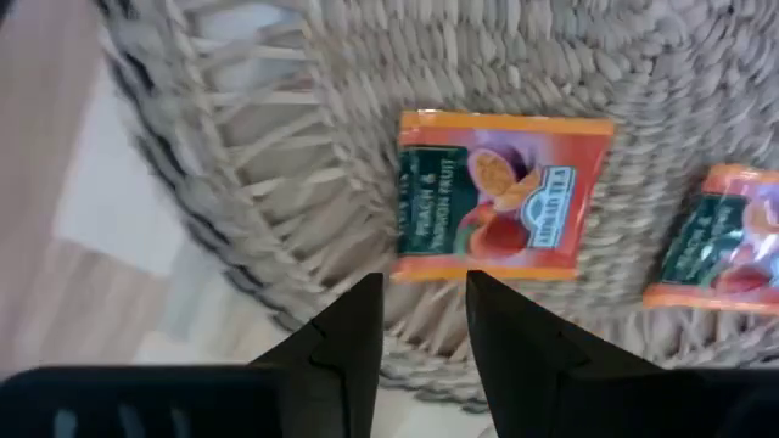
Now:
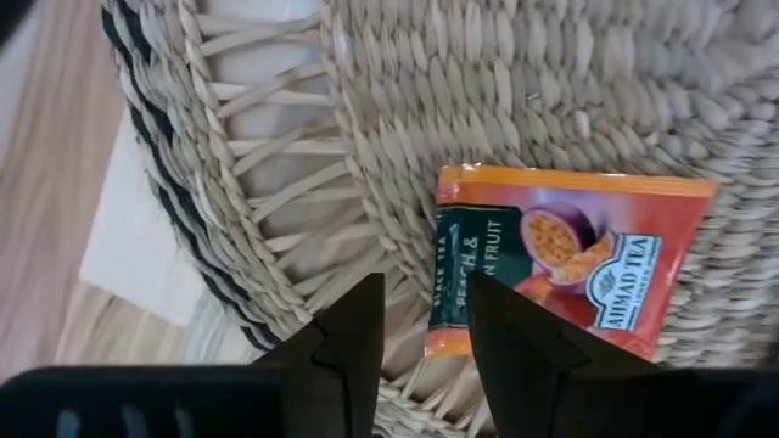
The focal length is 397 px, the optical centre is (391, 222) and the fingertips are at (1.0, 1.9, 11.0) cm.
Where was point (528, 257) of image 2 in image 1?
[475, 189]
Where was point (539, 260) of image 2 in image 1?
[484, 191]
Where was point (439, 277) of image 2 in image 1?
[402, 210]
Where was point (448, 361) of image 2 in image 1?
[411, 288]
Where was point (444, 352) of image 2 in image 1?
[408, 279]
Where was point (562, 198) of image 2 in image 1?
[501, 138]
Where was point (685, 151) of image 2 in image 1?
[591, 98]
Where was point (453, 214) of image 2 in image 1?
[413, 154]
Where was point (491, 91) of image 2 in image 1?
[440, 49]
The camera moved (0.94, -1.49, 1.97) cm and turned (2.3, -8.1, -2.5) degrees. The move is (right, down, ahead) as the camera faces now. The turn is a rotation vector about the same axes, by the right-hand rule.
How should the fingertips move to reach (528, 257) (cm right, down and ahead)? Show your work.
Match in image 1: (475, 189)
Lens distortion: small
With the camera's turn undone = (475, 189) rotated by (-2.3, 8.1, 2.5) degrees = (537, 209)
Parallax in y = 209 − 257 = -48 px
Pixels from centre = 209 − 222 = -13 px
Depth = (focal length × move down − pixels from centre × move ahead) / parallax = (397 × (-1.49) − (-13) × 1.97) / (-48) = (-591.53 − (-25.61)) / (-48) = -565.92 / (-48) = 11.8 cm
Right of the camera = (x − centre x) × depth / focal length = (528 − 391) × 11.8 / 397 = 4.1 cm
Down from the camera = (y − centre y) × depth / focal length = (257 − 222) × 11.8 / 397 = 1.0 cm
Offset = (right, down, depth) − fingertips = (4.1, 1.0, 11.8) − (1.0, 1.9, 11.0) = (3.1, -0.9, 0.8) cm
Is that point where the fingertips would close? maybe
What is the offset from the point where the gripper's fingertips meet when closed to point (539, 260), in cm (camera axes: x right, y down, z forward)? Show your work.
Match in image 1: (484, 191)
Lens distortion: small
With the camera's turn undone = (484, 191) rotated by (-2.3, 8.1, 2.5) degrees = (546, 211)
Parallax in y = 211 − 260 = -49 px
Pixels from centre = 211 − 222 = -11 px
Depth = (focal length × move down − pixels from centre × move ahead) / parallax = (397 × (-1.49) − (-11) × 1.97) / (-49) = (-591.53 − (-21.67)) / (-49) = -569.86 / (-49) = 11.6 cm
Right of the camera = (x − centre x) × depth / focal length = (539 − 391) × 11.6 / 397 = 4.3 cm
Down from the camera = (y − centre y) × depth / focal length = (260 − 222) × 11.6 / 397 = 1.1 cm
Offset = (right, down, depth) − fingertips = (4.3, 1.1, 11.6) − (1.0, 1.9, 11.0) = (3.3, -0.8, 0.6) cm
Is that point where the fingertips would close? maybe
